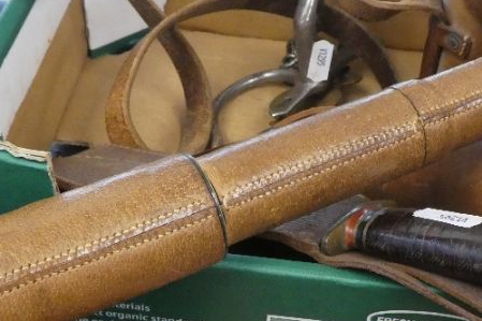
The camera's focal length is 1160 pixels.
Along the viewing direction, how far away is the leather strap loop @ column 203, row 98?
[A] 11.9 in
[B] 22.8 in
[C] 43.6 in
B
